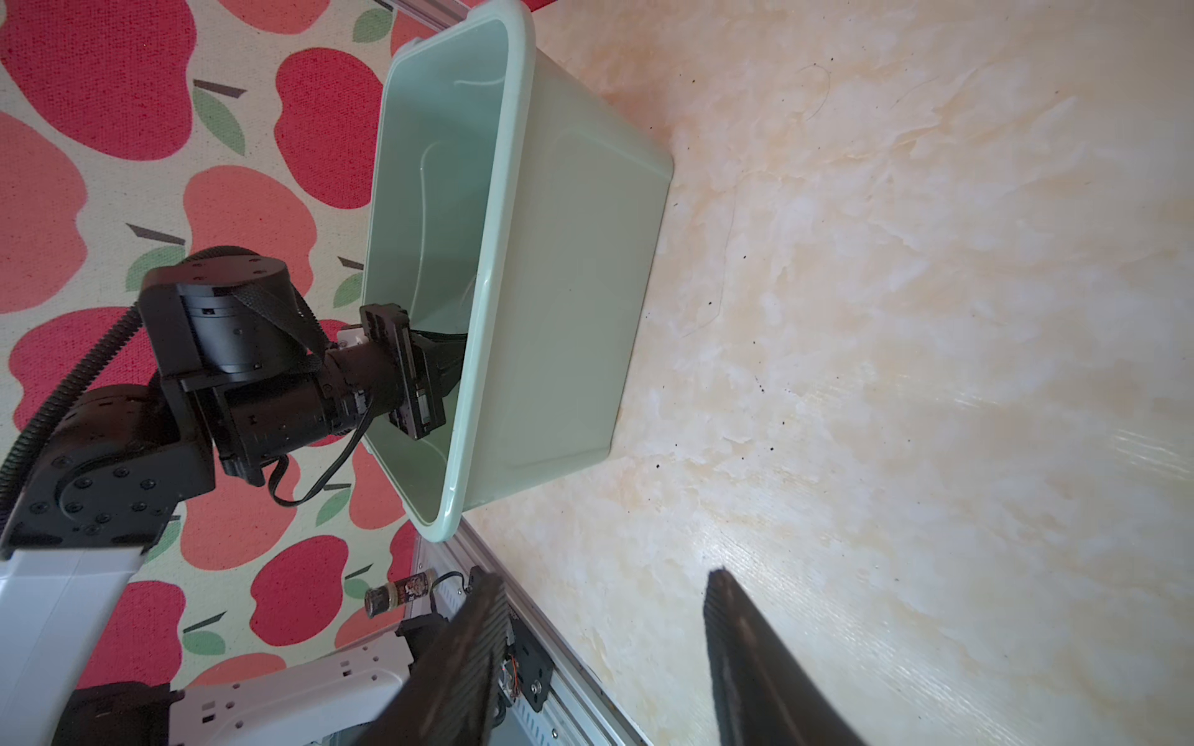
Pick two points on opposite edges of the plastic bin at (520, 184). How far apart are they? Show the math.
Physical size: about 29.4 cm
Opposite edges: (367, 258), (645, 288)
Apparent size = sqrt((645 - 367)^2 + (288 - 258)^2) = 280 px
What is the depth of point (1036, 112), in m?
0.228
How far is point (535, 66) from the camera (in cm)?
25.6
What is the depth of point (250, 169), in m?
0.520
